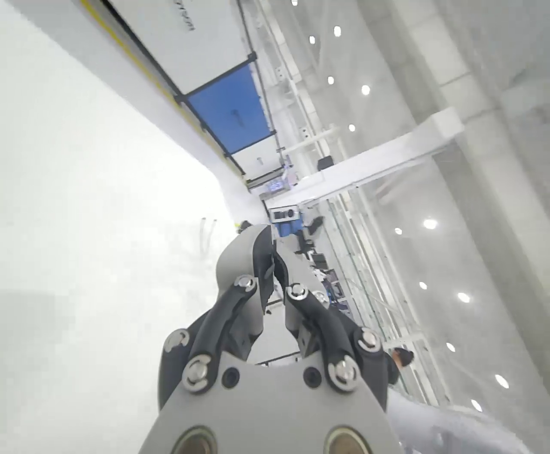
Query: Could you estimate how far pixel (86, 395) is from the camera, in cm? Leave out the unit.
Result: 17.1
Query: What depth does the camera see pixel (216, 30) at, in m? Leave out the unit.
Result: 1.639
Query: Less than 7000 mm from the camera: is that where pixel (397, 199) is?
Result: Yes
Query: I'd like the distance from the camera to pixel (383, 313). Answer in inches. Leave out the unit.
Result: 203.0
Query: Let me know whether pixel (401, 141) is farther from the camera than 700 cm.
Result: No
